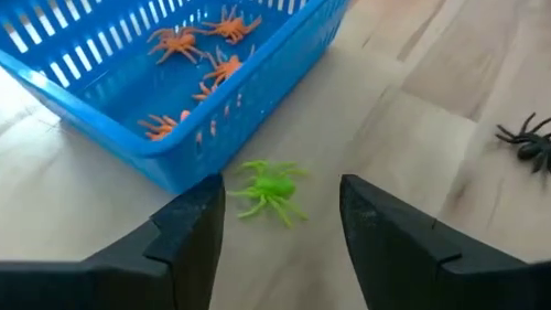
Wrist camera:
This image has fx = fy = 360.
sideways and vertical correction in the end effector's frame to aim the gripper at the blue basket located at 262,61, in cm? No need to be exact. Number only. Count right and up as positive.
-1, 4
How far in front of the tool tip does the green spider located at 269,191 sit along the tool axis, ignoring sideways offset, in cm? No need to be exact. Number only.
3
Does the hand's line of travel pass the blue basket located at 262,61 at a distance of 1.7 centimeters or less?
Nope.
